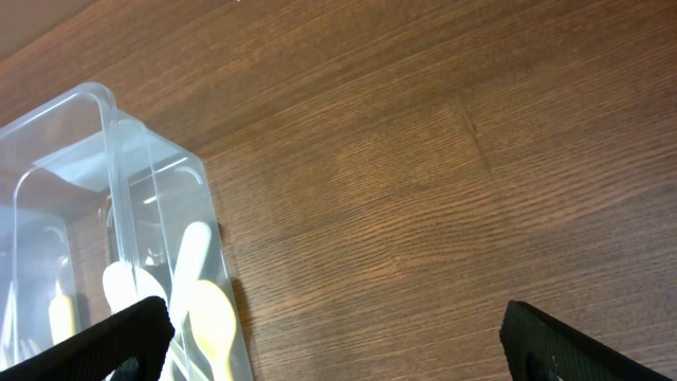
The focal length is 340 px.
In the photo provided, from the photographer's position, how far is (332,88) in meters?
0.266

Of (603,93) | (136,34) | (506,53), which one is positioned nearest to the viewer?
(603,93)

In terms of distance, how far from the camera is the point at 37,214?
1.004 feet

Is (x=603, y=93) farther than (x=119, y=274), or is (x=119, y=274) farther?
(x=119, y=274)

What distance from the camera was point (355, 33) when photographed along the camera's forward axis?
0.890ft

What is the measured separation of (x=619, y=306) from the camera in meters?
0.185

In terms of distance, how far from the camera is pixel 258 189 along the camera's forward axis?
0.863ft

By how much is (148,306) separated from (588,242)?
22.1 centimetres

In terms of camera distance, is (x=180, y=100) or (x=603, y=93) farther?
(x=180, y=100)

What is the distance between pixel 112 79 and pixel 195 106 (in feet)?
0.364

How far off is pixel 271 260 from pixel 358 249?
0.210 feet

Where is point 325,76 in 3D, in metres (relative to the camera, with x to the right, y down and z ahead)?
(-0.008, -0.089, 0.270)

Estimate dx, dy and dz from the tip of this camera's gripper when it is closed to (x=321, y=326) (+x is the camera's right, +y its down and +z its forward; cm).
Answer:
(-0.9, 5.6, 13.2)

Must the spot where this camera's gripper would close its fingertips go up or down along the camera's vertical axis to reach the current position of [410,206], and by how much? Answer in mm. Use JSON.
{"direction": "up", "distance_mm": 23}

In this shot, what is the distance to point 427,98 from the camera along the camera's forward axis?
0.794 ft

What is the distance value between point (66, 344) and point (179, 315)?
0.628ft

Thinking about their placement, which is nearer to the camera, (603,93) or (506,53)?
(603,93)

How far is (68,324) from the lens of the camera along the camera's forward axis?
275 mm

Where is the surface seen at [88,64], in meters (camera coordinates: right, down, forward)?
(-0.257, -0.130, 0.354)

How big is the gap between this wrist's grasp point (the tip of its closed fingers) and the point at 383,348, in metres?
0.138

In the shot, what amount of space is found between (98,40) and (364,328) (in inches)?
15.27

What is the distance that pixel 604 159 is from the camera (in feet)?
0.664

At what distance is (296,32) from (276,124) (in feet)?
0.274

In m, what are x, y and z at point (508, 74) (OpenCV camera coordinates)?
(0.117, -0.077, 0.230)

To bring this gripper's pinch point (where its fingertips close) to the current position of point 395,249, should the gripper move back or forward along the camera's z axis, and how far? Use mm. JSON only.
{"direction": "forward", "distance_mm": 130}

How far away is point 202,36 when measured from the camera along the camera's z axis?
1.039 feet

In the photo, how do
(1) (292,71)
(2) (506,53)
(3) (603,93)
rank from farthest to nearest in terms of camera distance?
(1) (292,71)
(2) (506,53)
(3) (603,93)
